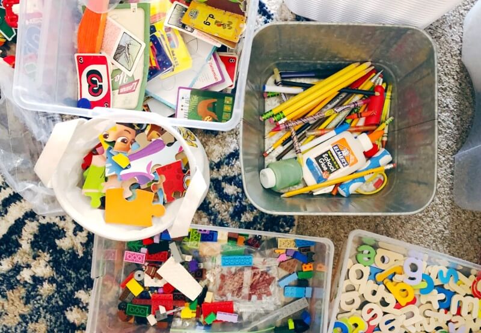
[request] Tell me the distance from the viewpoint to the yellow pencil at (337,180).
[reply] About 103.3 centimetres.
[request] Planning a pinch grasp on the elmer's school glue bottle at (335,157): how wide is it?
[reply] About 5.9 centimetres.
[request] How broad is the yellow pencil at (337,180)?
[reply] About 0.8 centimetres.
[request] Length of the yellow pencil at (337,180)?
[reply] About 17.8 centimetres.
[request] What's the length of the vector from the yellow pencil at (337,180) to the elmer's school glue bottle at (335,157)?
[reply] About 3.5 centimetres.
